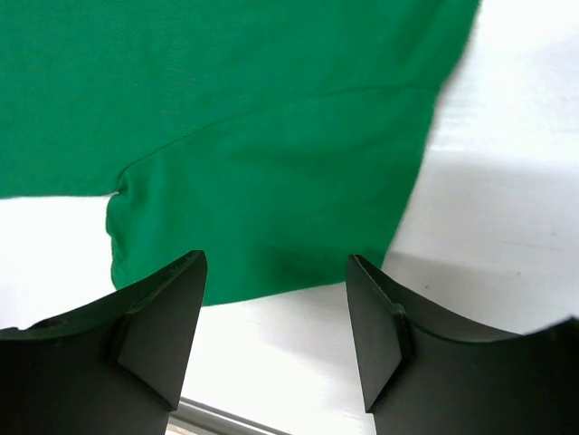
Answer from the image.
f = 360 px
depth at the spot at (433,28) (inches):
5.6
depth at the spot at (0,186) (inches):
10.9
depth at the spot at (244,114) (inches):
7.2
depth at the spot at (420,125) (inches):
6.1
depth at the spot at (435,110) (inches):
6.0
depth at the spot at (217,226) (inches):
8.3
